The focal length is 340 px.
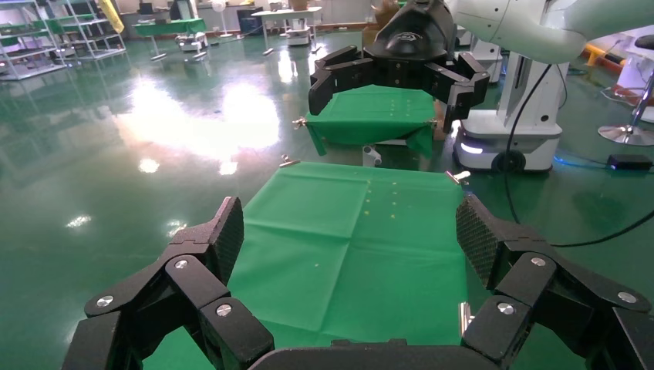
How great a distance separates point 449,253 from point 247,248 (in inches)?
18.12

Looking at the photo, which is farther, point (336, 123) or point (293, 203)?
point (336, 123)

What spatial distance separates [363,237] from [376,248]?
0.05 metres

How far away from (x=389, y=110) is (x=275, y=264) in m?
0.99

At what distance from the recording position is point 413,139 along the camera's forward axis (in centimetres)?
142.8

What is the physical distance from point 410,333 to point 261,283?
308 mm

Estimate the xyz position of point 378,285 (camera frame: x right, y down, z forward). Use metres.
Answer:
(0.104, 0.199, 0.692)

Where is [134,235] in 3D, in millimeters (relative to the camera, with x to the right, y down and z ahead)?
(-999, 240, 1725)

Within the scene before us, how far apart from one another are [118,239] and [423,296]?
163.1 centimetres

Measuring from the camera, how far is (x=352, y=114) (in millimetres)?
1450

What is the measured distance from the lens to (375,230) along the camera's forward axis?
32.89 inches

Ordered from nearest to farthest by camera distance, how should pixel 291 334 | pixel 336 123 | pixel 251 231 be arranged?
pixel 291 334 → pixel 251 231 → pixel 336 123

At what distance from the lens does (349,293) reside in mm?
677

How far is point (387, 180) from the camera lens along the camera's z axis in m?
1.02

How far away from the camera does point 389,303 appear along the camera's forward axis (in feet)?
2.15

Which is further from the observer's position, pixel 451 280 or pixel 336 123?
pixel 336 123

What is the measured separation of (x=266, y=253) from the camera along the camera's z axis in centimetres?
76.2

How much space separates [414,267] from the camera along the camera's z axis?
0.73m

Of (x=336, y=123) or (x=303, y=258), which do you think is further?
(x=336, y=123)

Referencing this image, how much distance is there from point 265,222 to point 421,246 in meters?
0.39

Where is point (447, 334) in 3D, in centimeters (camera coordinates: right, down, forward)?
(21.5, 26.2, 59.9)

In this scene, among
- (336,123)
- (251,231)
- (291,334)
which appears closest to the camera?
(291,334)

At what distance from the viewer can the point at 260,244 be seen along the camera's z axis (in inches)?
30.97
